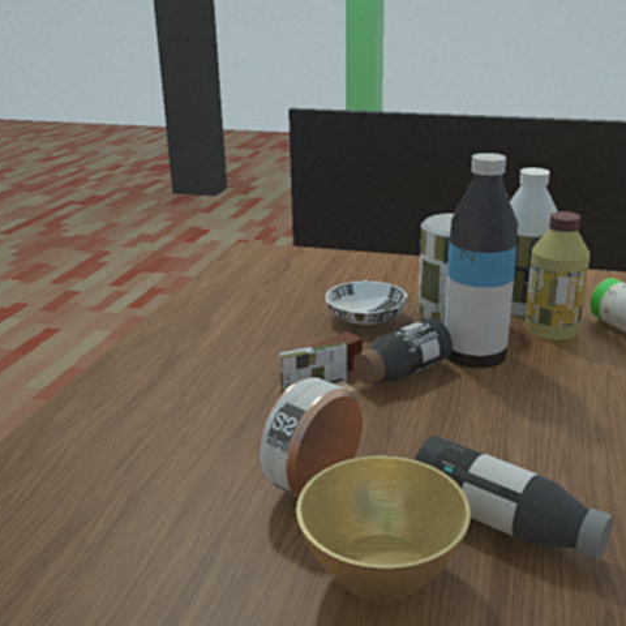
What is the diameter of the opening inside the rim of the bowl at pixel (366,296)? 8.7 centimeters
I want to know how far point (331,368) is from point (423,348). 9.0 centimeters
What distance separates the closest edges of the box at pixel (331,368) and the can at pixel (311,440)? 9.1 centimeters
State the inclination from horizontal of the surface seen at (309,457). 90 deg
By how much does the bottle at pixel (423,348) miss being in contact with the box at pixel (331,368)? 1.0 centimeters
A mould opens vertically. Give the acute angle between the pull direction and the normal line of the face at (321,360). 90 deg
